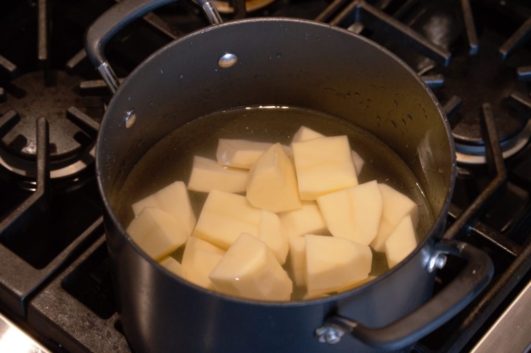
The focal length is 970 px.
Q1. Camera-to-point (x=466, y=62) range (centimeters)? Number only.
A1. 93.5

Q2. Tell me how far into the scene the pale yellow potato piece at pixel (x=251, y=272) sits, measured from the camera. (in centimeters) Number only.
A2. 67.2

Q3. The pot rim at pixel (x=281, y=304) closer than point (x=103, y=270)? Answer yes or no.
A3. Yes.

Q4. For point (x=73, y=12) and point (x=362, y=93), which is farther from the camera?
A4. point (x=73, y=12)

